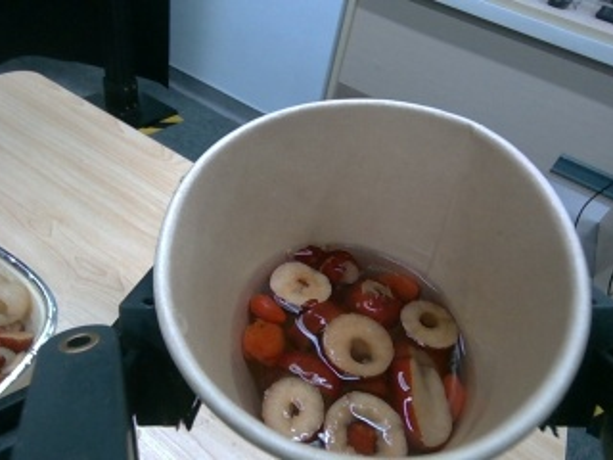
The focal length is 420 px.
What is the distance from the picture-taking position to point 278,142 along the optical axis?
94mm

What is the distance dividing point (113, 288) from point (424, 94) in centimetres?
122.2

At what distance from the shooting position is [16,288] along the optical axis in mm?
209

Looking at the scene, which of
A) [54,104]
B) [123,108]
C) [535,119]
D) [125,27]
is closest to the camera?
[54,104]

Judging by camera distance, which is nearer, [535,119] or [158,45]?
[535,119]

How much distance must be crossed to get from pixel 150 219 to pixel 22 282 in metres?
0.229

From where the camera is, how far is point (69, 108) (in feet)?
1.833

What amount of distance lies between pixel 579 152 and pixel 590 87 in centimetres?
18.2

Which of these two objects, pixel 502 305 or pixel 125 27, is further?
pixel 125 27

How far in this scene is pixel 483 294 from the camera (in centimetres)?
9.4

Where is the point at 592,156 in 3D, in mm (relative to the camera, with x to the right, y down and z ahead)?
(809, -209, 1153)

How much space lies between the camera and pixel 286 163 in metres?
0.098

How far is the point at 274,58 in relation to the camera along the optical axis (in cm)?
155.3

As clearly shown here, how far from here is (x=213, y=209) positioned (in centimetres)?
8.6

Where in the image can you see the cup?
(368,288)

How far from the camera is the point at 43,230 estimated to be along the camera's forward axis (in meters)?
0.400

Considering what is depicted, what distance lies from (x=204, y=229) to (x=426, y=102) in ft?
4.581

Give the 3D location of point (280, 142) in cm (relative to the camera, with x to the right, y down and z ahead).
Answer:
(-0.6, -2.0, 9.4)
